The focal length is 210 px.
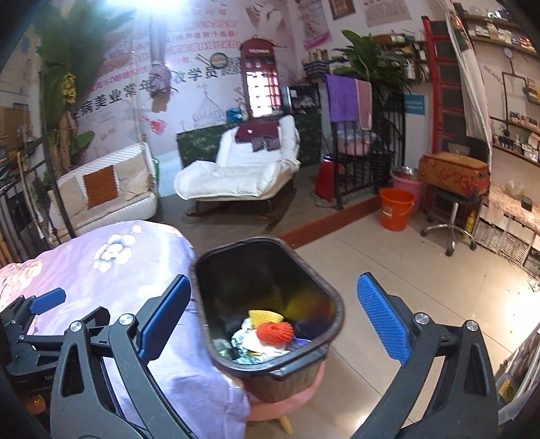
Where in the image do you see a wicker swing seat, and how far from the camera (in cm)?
(143, 207), 128.3 cm

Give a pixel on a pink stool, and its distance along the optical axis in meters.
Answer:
(304, 393), 0.366 meters

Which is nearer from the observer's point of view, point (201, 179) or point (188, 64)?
point (201, 179)

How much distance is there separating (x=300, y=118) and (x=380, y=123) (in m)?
1.178

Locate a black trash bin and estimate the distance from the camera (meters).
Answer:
[305,282], 0.363 meters

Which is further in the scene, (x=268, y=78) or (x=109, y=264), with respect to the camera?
(x=268, y=78)

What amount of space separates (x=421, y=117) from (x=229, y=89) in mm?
2324

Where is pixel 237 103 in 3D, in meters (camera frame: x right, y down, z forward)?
(-0.496, -1.559, 2.469)

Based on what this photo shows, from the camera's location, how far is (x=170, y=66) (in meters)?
1.859

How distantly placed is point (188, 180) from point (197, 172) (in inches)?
4.25

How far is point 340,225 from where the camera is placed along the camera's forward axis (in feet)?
5.054

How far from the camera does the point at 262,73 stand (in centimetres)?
235.7

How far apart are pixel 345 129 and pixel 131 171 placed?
1806 millimetres

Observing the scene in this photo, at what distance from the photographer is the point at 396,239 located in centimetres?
131.3

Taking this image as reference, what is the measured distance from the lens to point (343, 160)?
1.460m

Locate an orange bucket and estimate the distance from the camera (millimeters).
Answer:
(396, 208), 1322 millimeters

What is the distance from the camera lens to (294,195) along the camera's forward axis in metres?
1.844

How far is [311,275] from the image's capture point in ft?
1.127

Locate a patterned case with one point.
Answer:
(454, 174)

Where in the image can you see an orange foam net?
[274, 332]

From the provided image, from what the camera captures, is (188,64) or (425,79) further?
(188,64)

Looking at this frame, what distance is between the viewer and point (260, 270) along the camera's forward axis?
1.588 ft

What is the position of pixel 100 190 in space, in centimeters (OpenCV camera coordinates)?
(-159.4, -25.9, 140.8)
